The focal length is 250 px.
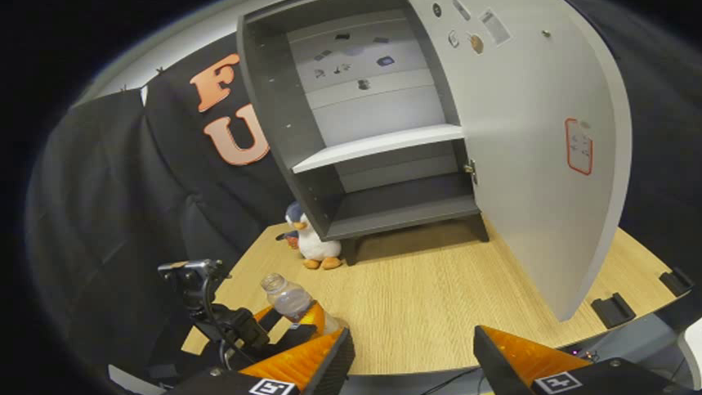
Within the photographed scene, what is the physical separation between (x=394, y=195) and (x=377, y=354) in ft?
1.749

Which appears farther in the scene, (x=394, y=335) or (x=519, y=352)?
(x=394, y=335)

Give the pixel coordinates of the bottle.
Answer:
(288, 298)

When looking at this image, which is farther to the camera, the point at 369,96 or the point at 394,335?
the point at 369,96

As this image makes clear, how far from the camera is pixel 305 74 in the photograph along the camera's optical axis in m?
0.721

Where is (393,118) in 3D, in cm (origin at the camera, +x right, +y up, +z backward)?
(12.5, 30.4, -78.3)

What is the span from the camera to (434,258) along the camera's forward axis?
0.561 m

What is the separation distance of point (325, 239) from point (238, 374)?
0.569m

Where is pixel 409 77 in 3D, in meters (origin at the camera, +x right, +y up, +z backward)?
(0.155, 0.465, -0.702)

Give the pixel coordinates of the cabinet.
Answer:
(373, 145)

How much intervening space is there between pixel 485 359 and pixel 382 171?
816 mm

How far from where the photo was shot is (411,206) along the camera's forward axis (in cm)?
67.3

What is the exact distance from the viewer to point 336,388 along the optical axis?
86mm

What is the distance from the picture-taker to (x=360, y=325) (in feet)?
1.458

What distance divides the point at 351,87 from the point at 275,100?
1.024 ft

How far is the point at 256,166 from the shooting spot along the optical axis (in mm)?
1085

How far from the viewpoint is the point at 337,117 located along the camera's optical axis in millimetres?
798

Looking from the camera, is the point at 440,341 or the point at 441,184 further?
the point at 441,184

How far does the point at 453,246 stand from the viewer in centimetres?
57.8
